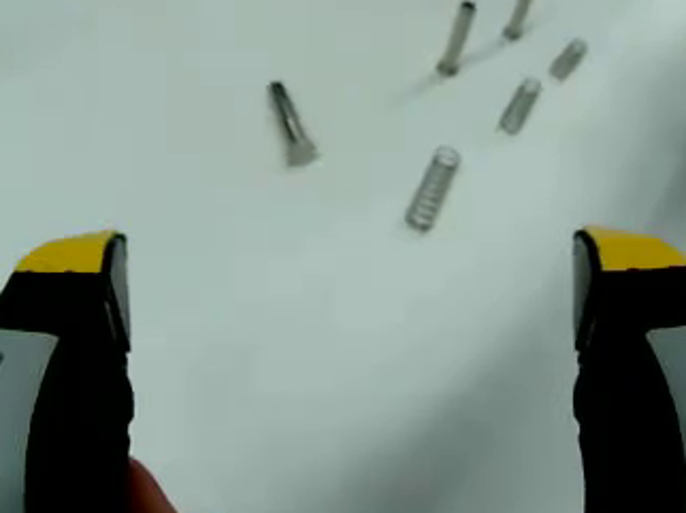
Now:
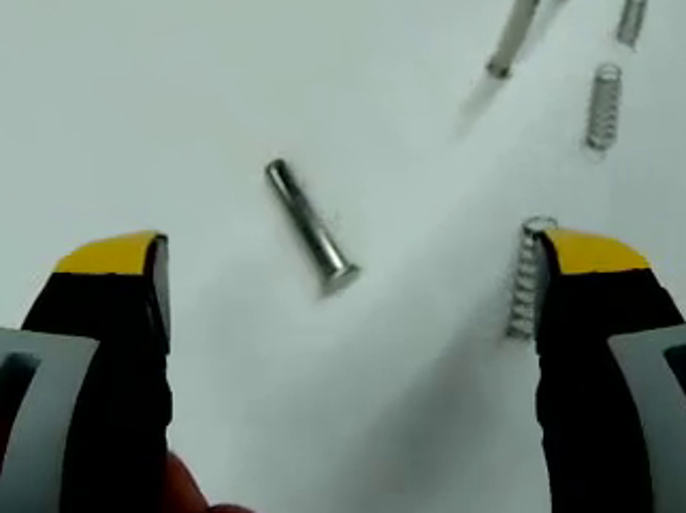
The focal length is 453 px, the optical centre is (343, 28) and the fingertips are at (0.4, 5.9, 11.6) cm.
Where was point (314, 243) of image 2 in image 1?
[289, 127]
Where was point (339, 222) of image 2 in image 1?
[309, 121]
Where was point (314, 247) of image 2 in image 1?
[288, 129]
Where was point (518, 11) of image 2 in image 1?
[460, 21]
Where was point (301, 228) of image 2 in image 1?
[283, 119]
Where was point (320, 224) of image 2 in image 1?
[297, 116]
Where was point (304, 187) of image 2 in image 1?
[291, 97]
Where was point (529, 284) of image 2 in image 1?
[429, 194]
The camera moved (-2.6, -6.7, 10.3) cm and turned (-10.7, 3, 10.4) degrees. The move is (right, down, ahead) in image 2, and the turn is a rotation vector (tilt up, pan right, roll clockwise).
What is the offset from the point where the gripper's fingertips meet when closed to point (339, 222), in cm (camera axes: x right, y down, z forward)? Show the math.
Same point in image 1: (309, 121)
Lens distortion: small
Corrected for the turn = (309, 121) rotated by (10.7, -3, -10.4) degrees = (296, 42)
Parallax in y = 42 - 222 = -180 px
Pixels from centre = 42 - 28 = 14 px
Depth = (focal length * move down - pixels from centre * move ahead) / parallax = (453 * (-6.7) - 14 * 10.3) / (-180) = (-3035.1 - 144.2) / (-180) = -3179.3 / (-180) = 17.7 cm
Right of the camera: about -0.2 cm
Down from the camera: about 8.1 cm
Offset = (right, down, depth) - fingertips = (-0.2, 8.1, 17.7) - (0.4, 5.9, 11.6) = (-0.6, 2.2, 6.1) cm
Would the fingertips close on that exact spot? no
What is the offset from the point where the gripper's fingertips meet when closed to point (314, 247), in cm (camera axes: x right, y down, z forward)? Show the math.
Same point in image 1: (288, 129)
Lens distortion: too large to triangulate
Estimated depth: about 15.9 cm
Right of the camera: about -1.1 cm
Down from the camera: about 8.4 cm
Offset = (right, down, depth) - fingertips = (-1.1, 8.4, 15.9) - (0.4, 5.9, 11.6) = (-1.5, 2.5, 4.3) cm
Would the fingertips close on that exact spot? no
